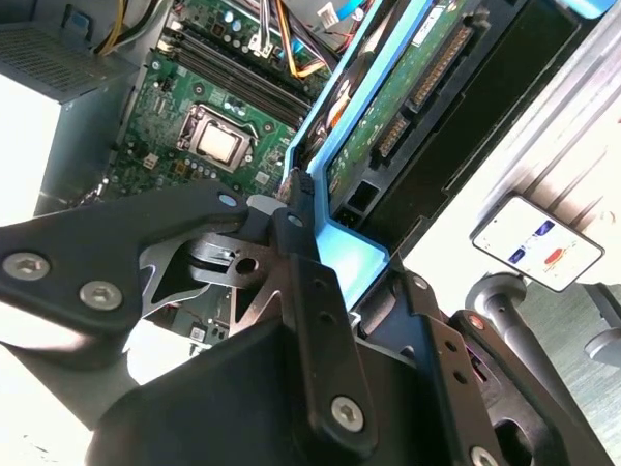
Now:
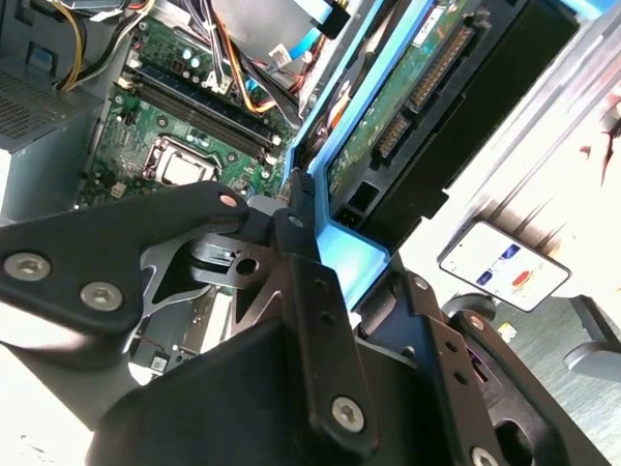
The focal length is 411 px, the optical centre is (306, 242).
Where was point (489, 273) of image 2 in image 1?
[521, 251]
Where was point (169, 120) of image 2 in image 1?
[205, 88]
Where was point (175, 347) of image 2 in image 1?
[210, 320]
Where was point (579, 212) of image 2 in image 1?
[614, 187]
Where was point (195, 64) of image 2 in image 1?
[236, 28]
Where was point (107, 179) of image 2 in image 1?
[139, 150]
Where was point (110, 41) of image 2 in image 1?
[150, 4]
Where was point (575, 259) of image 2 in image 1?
[607, 239]
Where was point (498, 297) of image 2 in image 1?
[529, 276]
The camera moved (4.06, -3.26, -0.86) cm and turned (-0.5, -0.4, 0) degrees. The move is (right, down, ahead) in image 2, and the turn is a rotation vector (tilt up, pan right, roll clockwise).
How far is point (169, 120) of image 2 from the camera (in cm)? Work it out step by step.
Match in image 1: (205, 88)
Lens distortion: small
Corrected for the turn = (205, 88) rotated by (0.5, 0.4, 0) degrees = (208, 84)
Parallax in x = 208 − 169 = 39 px
Pixels from centre = 208 − 306 = -98 px
Depth = (focal length × move right − pixels from centre × move ahead) ÷ parallax = (411 × 4.06 − (-98) × (-0.86)) ÷ 39 = (1668.66 − 84.28) ÷ 39 = 1584.38 ÷ 39 = 40.6 cm
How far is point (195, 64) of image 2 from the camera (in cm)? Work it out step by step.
Match in image 1: (236, 28)
Lens distortion: small
Corrected for the turn = (236, 28) rotated by (0.5, 0.4, 0) degrees = (239, 24)
Parallax in x = 239 − 195 = 44 px
Pixels from centre = 239 − 306 = -67 px
Depth = (focal length × move right − pixels from centre × move ahead) ÷ parallax = (411 × 4.06 − (-67) × (-0.86)) ÷ 44 = (1668.66 − 57.62) ÷ 44 = 1611.04 ÷ 44 = 36.6 cm
